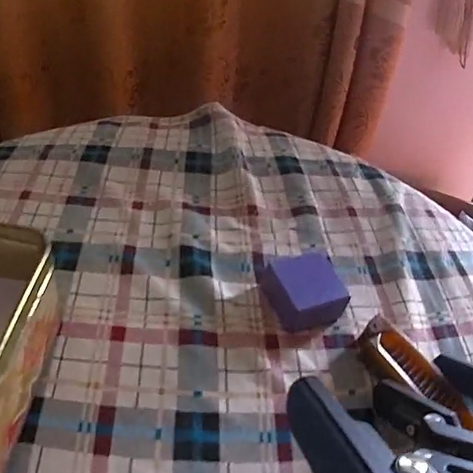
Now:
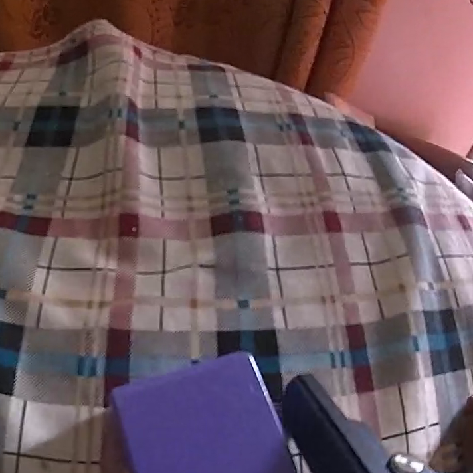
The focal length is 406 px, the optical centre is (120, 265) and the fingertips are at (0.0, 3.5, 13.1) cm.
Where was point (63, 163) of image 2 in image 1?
[209, 181]
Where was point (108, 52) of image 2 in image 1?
[223, 122]
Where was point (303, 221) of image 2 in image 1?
[336, 211]
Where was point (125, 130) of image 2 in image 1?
[243, 166]
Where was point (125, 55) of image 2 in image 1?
[234, 125]
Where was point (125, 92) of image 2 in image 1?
[238, 146]
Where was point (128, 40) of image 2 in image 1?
[232, 116]
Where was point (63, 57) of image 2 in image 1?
[192, 123]
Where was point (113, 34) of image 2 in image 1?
[224, 111]
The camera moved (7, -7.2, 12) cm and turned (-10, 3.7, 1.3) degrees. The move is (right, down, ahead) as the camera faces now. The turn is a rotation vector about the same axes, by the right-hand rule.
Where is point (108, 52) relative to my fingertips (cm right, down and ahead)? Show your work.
Same point in image 1: (223, 122)
Lens distortion: too large to triangulate
Estimated depth ≈ 18.0 cm
Right of the camera ≈ -0.6 cm
Down from the camera ≈ -10.5 cm
From the fingertips = (right, down, depth) - fingertips = (-0.6, -10.5, 18.0) - (0.0, 3.5, 13.1) = (-0.6, -14.0, 4.9) cm
Between the fingers? no
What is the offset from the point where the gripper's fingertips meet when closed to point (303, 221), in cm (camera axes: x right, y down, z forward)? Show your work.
Same point in image 1: (336, 211)
Lens distortion: too large to triangulate
Estimated depth ≈ 14.3 cm
Right of the camera ≈ 6.9 cm
Down from the camera ≈ -1.7 cm
From the fingertips = (right, down, depth) - fingertips = (6.9, -1.7, 14.3) - (0.0, 3.5, 13.1) = (6.9, -5.2, 1.2) cm
Between the fingers? no
